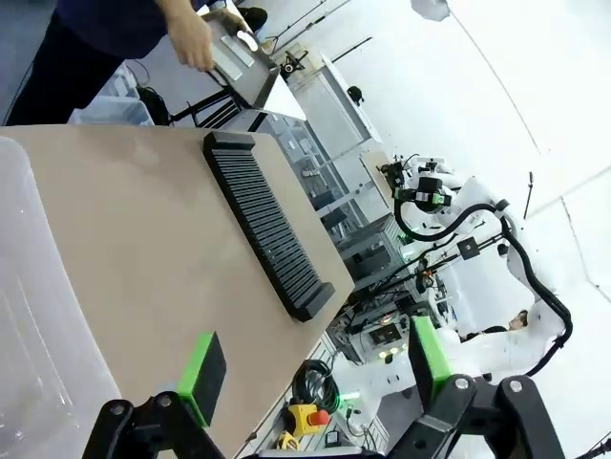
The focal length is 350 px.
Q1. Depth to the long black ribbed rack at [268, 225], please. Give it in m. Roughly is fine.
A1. 0.8

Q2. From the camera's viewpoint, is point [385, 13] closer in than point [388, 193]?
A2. No.

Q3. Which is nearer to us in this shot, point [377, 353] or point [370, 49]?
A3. point [377, 353]

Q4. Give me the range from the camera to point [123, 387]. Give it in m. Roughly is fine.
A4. 0.4

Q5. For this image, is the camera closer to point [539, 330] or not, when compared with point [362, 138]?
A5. Yes.

